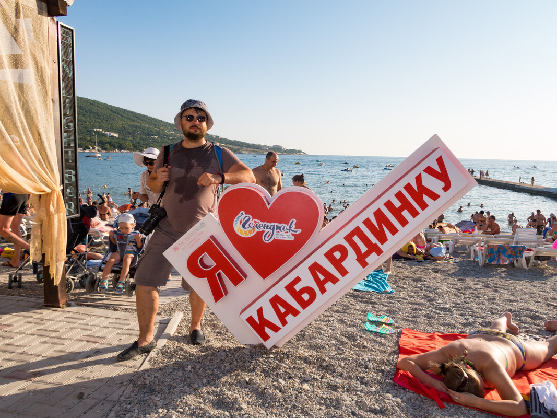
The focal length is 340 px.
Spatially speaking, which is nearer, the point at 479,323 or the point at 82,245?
the point at 479,323

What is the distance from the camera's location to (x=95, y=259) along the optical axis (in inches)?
224

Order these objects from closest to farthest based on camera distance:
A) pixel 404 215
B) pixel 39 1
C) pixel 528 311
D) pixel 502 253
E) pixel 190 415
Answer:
pixel 190 415, pixel 404 215, pixel 39 1, pixel 528 311, pixel 502 253

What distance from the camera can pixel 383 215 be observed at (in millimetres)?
2785

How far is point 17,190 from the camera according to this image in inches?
128

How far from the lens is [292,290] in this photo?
292cm

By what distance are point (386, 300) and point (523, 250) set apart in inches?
182

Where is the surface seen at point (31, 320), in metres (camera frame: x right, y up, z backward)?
(-2.56, -1.15, -3.61)

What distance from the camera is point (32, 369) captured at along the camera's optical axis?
2.72 meters

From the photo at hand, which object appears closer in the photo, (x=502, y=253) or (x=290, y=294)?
(x=290, y=294)

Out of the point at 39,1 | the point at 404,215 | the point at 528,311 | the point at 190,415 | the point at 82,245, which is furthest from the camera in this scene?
the point at 82,245

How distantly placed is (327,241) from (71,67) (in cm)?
369

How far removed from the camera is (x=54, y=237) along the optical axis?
12.1 feet

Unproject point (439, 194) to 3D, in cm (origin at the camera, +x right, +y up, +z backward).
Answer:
(130, 12, -268)

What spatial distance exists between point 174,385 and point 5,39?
333cm

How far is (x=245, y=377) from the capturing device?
2679 mm

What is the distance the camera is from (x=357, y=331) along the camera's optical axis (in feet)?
12.1

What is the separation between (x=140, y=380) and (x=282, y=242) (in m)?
1.51

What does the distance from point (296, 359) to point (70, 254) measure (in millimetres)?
3913

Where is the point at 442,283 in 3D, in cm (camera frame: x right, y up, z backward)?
(293, -134, -595)

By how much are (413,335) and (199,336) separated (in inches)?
89.4

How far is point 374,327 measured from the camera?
12.5 ft

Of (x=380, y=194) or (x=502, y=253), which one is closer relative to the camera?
(x=380, y=194)
